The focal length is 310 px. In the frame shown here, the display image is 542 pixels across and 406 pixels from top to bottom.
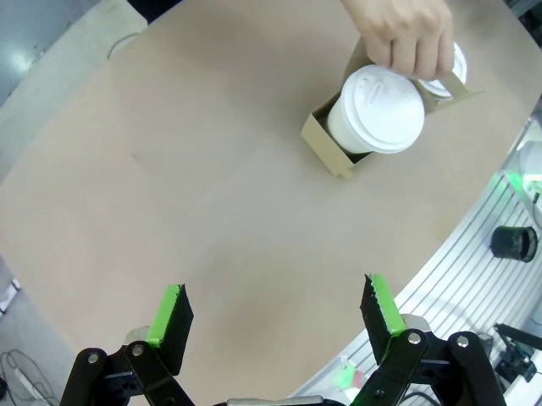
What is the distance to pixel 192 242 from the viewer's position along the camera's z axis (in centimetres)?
43.2

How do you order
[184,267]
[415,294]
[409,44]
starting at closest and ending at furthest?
[409,44]
[184,267]
[415,294]

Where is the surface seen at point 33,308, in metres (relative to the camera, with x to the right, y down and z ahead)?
(-1.259, 0.536, 1.217)

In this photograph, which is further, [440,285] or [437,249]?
[440,285]

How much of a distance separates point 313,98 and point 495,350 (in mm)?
785

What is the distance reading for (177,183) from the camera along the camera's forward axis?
1.423 ft

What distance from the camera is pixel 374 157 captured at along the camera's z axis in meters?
0.453

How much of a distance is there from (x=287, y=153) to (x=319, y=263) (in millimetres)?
168

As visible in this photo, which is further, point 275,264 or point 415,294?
point 415,294

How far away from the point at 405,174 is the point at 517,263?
50.7 centimetres

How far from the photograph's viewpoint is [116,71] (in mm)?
432

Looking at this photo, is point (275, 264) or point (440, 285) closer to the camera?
point (275, 264)

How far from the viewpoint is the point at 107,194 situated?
1.398ft

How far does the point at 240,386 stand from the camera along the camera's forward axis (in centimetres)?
42.7

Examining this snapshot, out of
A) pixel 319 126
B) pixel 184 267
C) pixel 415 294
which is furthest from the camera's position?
pixel 415 294

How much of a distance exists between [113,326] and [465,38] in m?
0.849

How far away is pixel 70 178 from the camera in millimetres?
423

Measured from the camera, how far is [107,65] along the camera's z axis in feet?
1.416

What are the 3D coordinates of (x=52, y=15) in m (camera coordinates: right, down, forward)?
(-1.392, -1.222, 1.305)

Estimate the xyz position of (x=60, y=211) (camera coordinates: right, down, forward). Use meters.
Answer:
(-0.343, 0.007, 0.420)

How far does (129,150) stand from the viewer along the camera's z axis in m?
0.431

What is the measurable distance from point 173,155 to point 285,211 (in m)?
0.186

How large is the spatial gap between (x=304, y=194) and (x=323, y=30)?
0.284m
